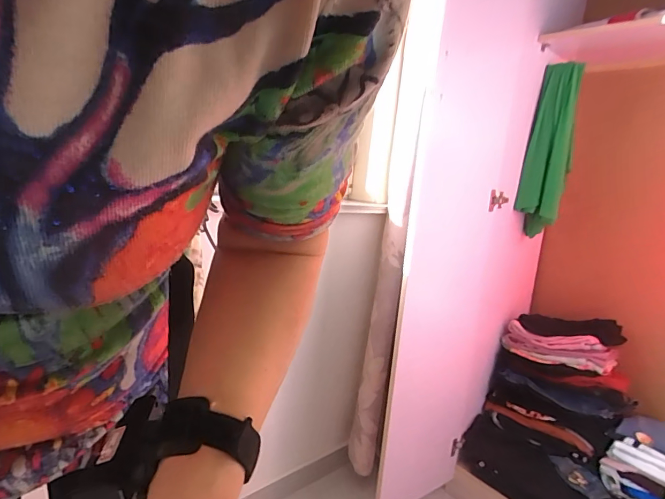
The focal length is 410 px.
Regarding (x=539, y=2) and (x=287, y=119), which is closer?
(x=287, y=119)

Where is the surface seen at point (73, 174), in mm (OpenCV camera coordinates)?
(-103, -30, 161)

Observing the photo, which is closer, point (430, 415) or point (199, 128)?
point (199, 128)

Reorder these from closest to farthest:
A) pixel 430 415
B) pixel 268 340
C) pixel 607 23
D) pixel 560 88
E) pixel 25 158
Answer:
pixel 25 158 < pixel 268 340 < pixel 607 23 < pixel 560 88 < pixel 430 415

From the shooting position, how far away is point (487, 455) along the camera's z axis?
136.3cm

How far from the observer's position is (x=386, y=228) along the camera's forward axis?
1302 mm

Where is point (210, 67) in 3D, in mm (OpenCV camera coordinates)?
(-49, -74, 164)

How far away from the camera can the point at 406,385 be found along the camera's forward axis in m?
1.467

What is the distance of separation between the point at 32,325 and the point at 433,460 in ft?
4.619

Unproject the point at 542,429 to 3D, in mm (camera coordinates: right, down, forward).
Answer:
(712, 612, 1382)

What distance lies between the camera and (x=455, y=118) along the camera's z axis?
1.369 m

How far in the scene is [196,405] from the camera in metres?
0.252

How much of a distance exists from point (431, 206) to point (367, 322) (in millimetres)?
456

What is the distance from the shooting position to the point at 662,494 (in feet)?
3.535

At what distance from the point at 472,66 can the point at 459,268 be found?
67.6cm

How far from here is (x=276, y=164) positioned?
0.243 m

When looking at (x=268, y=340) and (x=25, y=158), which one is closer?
(x=25, y=158)

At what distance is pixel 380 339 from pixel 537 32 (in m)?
1.082

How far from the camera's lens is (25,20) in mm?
129

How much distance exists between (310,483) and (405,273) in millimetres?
884

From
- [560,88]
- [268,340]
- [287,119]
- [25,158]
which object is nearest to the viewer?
[25,158]

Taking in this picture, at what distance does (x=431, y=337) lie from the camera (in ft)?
4.646

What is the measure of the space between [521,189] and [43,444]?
1.380 meters
